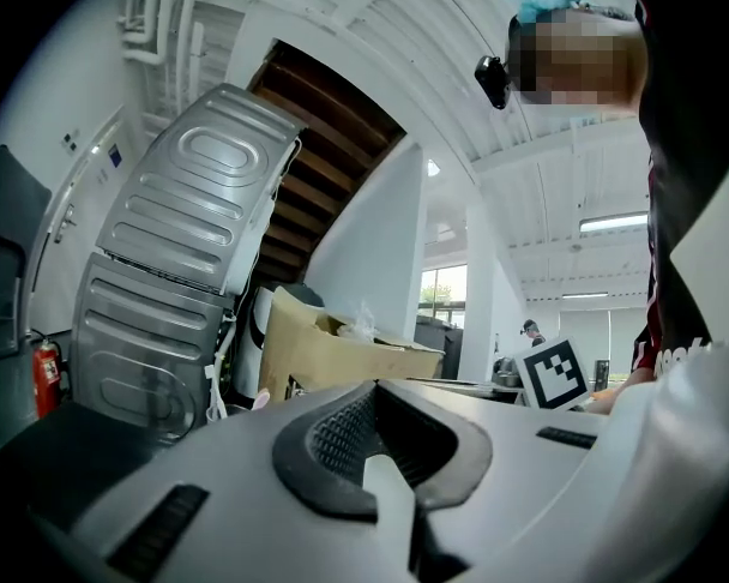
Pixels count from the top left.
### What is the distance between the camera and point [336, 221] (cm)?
about 212.3 cm

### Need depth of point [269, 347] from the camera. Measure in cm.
about 58.5 cm

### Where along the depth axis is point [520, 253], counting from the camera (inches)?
about 96.6 in

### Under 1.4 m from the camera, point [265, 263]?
no

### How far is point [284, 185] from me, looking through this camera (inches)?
about 55.1 in

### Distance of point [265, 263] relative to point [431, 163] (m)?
about 2.110 m

